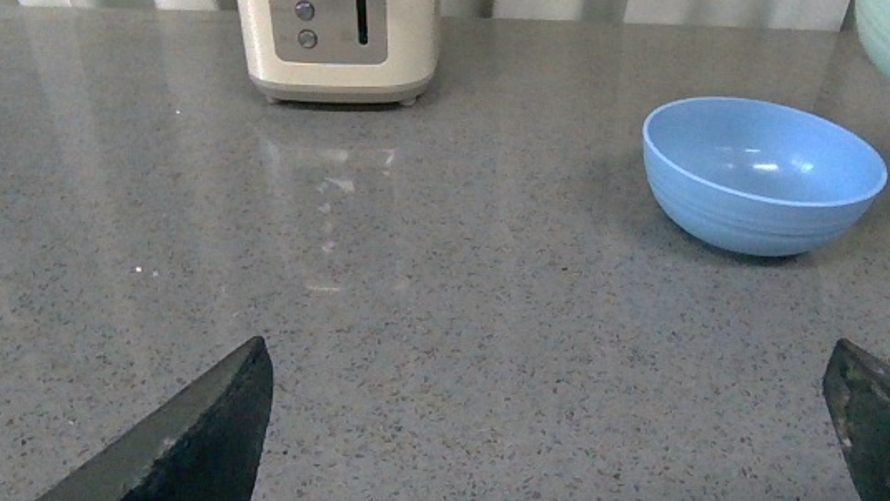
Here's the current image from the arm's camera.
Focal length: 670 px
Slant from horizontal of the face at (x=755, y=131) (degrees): 73
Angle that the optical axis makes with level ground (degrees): 35
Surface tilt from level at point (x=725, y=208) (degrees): 73
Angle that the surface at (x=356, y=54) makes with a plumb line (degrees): 2
